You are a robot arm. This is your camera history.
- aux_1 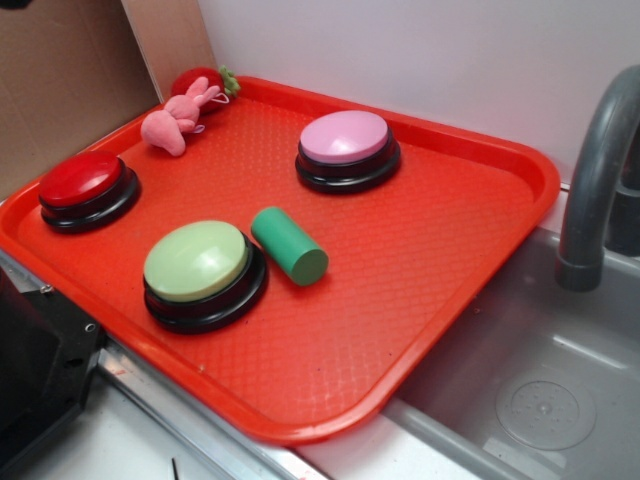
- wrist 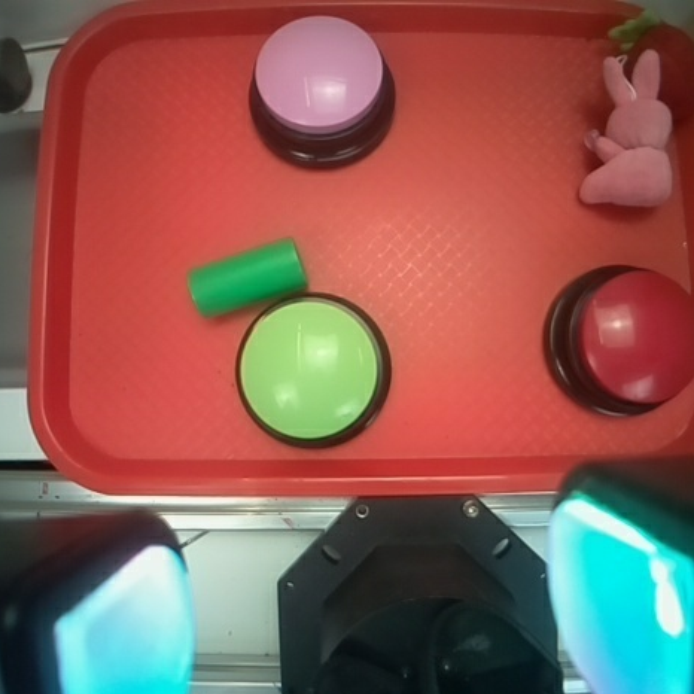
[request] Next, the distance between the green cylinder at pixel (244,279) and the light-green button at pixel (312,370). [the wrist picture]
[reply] About 6.2 centimeters
